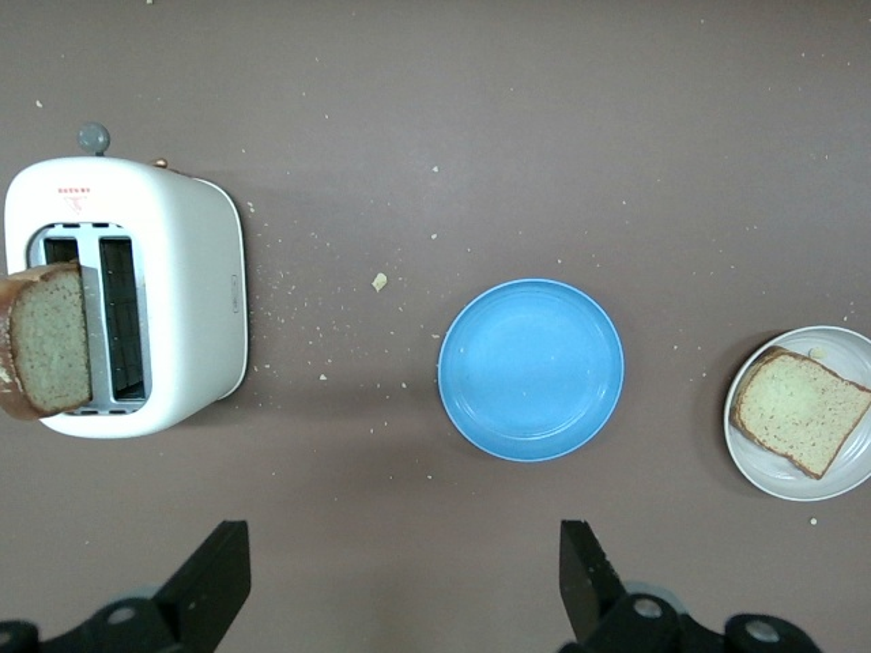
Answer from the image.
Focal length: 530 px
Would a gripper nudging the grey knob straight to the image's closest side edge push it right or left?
left
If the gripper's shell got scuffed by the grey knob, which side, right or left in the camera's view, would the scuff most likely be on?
left
